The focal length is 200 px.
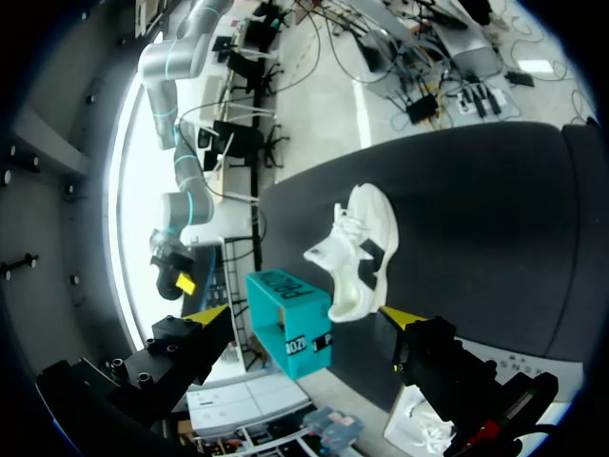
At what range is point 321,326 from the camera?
0.56m

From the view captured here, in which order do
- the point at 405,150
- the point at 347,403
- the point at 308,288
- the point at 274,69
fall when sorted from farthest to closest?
the point at 274,69
the point at 347,403
the point at 308,288
the point at 405,150

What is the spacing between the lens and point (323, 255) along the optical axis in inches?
13.65

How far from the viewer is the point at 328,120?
5.429 ft

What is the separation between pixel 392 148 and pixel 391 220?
151 mm

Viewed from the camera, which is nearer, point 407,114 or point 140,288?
point 407,114

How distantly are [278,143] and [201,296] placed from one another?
267.6cm

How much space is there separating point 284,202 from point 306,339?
1.718 feet

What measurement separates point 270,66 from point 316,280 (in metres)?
3.85

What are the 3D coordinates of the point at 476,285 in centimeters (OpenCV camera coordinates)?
(27.9, 8.3, 23.4)

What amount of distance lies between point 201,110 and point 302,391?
195.74 inches

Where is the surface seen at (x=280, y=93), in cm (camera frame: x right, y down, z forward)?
(-39.2, -211.6, 247.3)

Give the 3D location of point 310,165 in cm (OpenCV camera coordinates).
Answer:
(4.4, -70.2, 195.9)

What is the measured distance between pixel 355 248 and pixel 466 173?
24.6 cm

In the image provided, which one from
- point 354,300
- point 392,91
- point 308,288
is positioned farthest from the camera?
point 392,91

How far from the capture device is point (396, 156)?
35.7 cm

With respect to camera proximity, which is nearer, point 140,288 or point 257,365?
point 140,288

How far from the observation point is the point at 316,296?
22.61 inches

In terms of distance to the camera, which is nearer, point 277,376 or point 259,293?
point 259,293

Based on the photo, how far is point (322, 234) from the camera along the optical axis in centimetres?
59.9

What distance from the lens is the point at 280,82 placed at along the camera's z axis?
8.030 feet

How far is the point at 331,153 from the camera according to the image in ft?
5.49

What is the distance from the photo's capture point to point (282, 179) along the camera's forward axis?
253.4 centimetres
